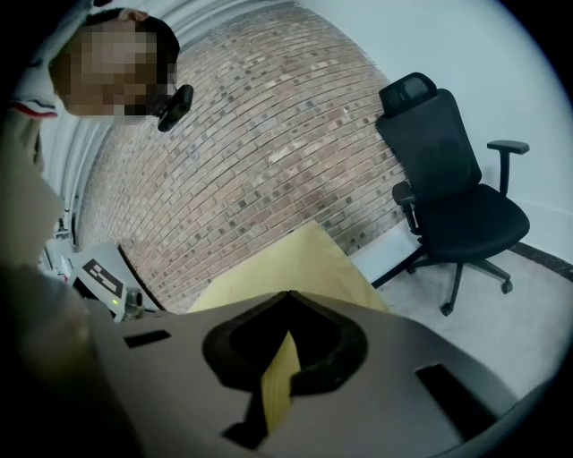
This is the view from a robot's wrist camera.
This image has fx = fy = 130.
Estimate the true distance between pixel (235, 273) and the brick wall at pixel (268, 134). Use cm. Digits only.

71.4

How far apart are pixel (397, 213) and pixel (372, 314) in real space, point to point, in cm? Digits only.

96.7

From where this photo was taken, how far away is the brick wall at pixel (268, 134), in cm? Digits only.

65.3

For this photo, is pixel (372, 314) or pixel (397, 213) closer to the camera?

pixel (372, 314)

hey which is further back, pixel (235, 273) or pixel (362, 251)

pixel (362, 251)

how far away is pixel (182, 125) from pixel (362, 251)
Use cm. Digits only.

142.3

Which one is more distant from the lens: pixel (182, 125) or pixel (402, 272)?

pixel (402, 272)

